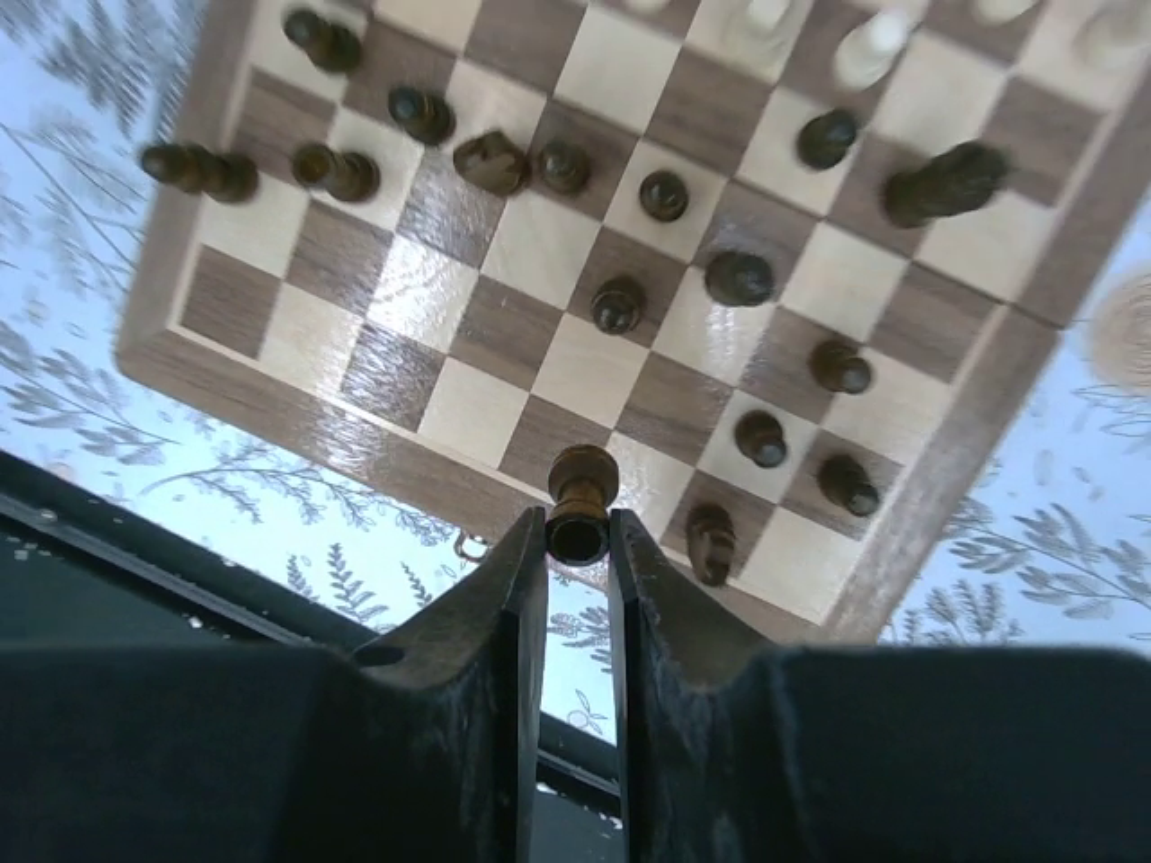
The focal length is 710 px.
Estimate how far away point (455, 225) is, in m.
0.23
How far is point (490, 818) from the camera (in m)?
0.07
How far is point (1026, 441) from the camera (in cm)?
25.1
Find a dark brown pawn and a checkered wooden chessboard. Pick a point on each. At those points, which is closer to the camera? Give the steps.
Dark brown pawn: pixel (346, 175), depth: about 20.7 cm
Checkered wooden chessboard: pixel (414, 319), depth: about 23.6 cm
Compare the depths: 20.7 < 23.6
Closer: dark brown pawn
